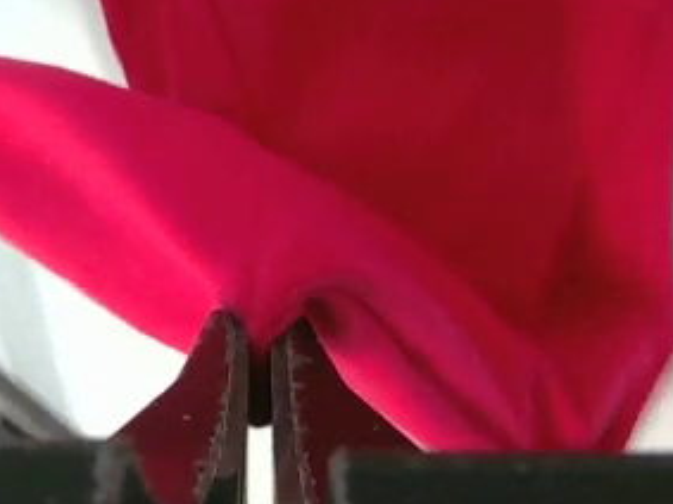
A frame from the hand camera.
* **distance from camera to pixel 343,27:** 28.8 cm
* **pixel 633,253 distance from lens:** 25.8 cm
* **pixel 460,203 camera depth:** 27.5 cm
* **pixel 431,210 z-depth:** 27.9 cm
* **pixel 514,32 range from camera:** 25.1 cm
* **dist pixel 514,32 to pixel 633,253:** 6.9 cm
